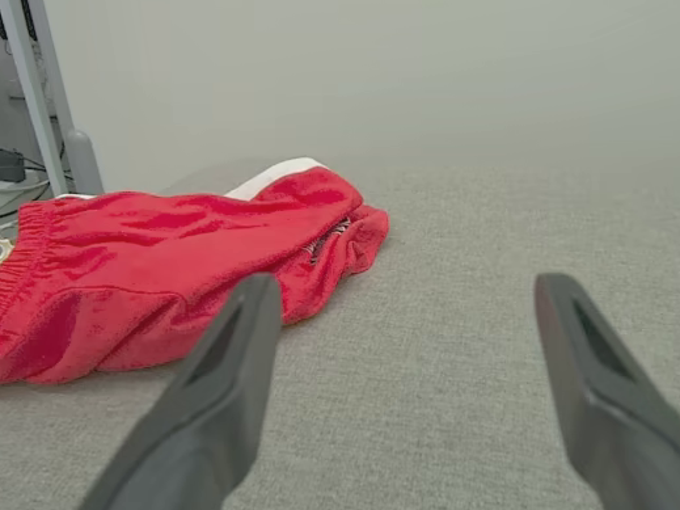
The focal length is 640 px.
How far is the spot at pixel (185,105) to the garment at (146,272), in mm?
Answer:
714 mm.
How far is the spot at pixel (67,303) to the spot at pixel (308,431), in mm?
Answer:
115 mm.
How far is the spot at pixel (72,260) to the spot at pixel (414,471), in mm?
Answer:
204 mm.
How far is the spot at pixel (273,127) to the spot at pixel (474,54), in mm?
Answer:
305 mm.
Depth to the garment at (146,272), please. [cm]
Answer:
28.9 cm.
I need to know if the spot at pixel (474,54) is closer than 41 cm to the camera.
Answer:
No.
